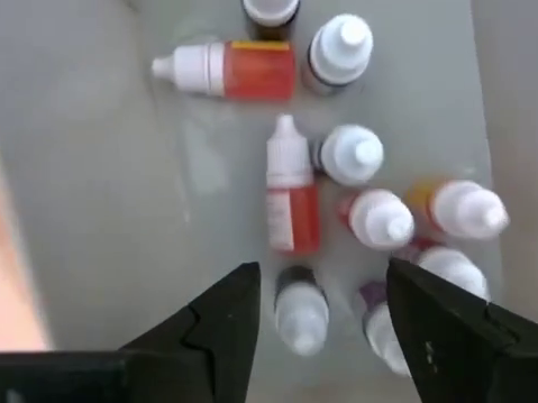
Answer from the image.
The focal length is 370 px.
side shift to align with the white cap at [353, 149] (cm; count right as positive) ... +1.1
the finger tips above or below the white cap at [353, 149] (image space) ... below
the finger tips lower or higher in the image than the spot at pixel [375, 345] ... higher
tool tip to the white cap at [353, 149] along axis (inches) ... 0.8
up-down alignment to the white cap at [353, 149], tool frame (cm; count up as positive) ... +3.2
